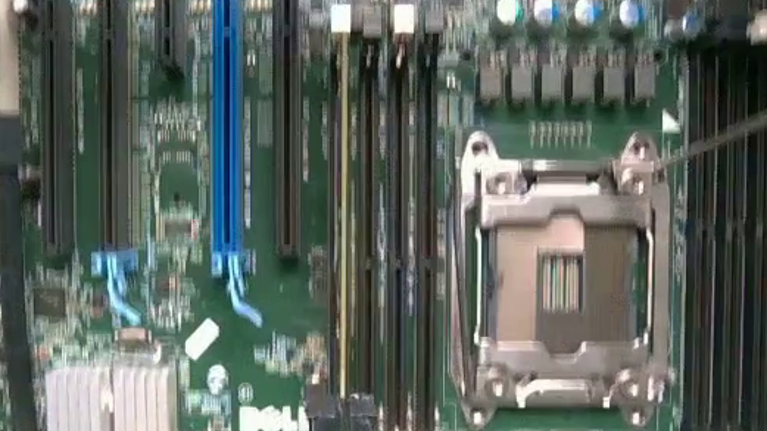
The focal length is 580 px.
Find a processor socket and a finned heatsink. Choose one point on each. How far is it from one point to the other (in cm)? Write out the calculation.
Processor socket: pixel (561, 281), depth ≈ 20.0 cm
Finned heatsink: pixel (109, 419), depth ≈ 20.3 cm
Gap across the image ≈ 16.5 cm
Depth gap = 20.3 - 20.0 = 0.3 cm
Total distance = √(gap across the image² + depth gap²) = √(16.5² + 0.3²) = 16.5 cm
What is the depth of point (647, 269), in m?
0.199
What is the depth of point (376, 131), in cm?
20.2
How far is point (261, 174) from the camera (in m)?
0.206
